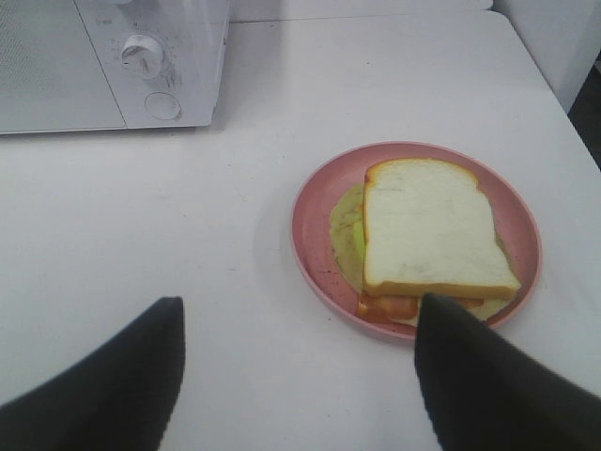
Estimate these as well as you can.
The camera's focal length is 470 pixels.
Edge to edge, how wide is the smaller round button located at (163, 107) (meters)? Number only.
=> 0.04
